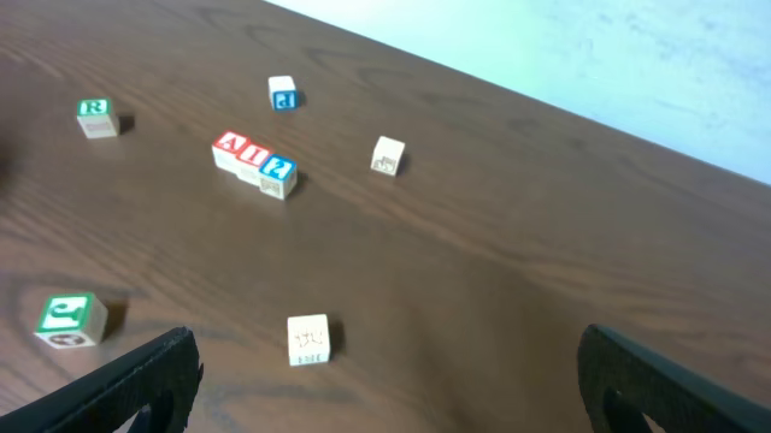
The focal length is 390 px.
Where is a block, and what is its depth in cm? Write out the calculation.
Position in the image: (74, 318)
Edges: (71, 295), (71, 348)
Size in the image = 348 - 295 = 53 px
Actual size ~ 4.0 cm
Distance from the camera = focal length * actual size / size in the image = 390 * 4.0 / 53 = 29.4 cm
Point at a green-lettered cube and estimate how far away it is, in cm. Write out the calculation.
Position in the image: (98, 119)
Edges: (98, 99), (98, 137)
Size in the image = 137 - 99 = 38 px
Actual size ~ 4.1 cm
Distance from the camera = focal length * actual size / size in the image = 390 * 4.1 / 38 = 42.1 cm
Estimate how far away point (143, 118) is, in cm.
45.7
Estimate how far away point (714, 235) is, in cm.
49.0
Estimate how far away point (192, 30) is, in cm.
59.0
